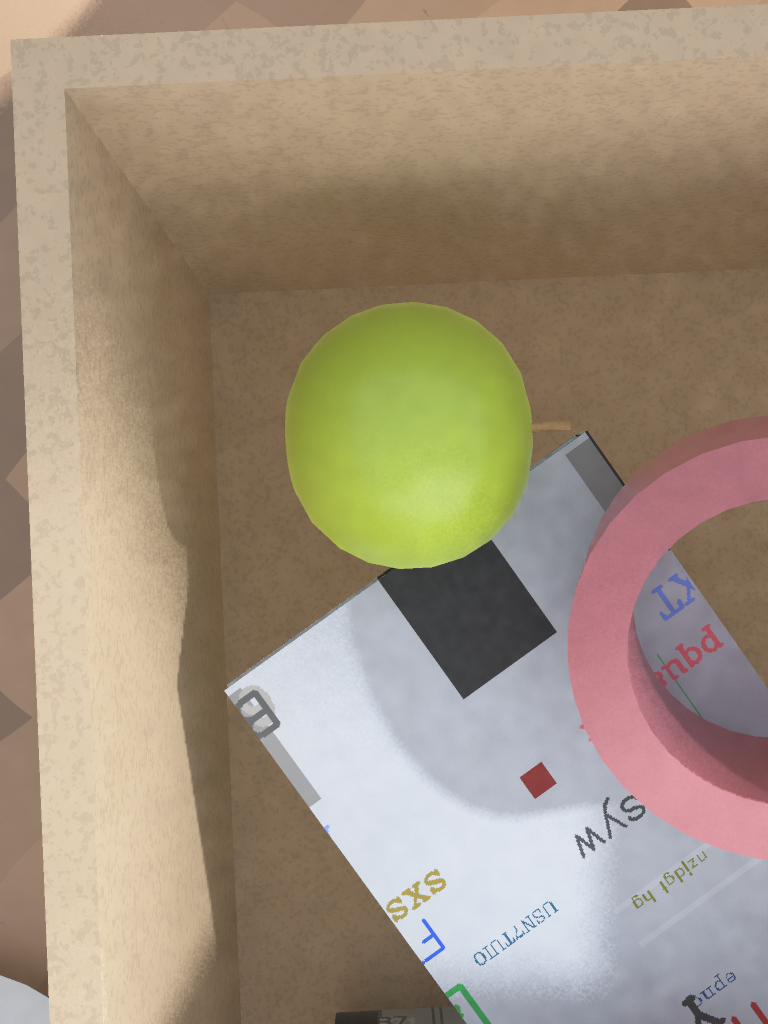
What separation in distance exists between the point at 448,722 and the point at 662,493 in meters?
0.10

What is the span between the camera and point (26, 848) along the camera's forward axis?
47.7 centimetres

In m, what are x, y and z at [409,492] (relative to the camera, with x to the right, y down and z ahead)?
(0.006, -0.005, 0.304)

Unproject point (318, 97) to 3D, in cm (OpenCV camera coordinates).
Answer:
(-1.4, -9.1, 27.4)

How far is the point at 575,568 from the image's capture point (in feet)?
1.17

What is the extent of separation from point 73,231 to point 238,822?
275 mm

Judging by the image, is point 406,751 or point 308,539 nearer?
point 406,751

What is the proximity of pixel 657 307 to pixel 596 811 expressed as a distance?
0.21 m

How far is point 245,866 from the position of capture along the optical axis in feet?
1.55

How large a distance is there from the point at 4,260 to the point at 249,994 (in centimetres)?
29.5

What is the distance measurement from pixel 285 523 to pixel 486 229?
141 millimetres

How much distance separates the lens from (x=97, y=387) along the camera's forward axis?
0.28 m

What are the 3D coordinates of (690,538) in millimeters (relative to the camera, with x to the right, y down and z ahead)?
(117, 10, 477)

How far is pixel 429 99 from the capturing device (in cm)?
27.8

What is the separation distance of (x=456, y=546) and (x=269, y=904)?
216 millimetres

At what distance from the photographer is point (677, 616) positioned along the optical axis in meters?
0.36

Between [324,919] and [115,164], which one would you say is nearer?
[115,164]

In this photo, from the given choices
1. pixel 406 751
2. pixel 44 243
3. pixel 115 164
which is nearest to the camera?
pixel 44 243

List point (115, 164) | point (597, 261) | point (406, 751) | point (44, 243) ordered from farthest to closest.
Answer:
1. point (597, 261)
2. point (406, 751)
3. point (115, 164)
4. point (44, 243)

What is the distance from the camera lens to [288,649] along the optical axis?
0.35m

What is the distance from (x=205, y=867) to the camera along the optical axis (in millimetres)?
403

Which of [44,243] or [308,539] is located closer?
[44,243]

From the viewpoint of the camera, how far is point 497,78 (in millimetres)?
268
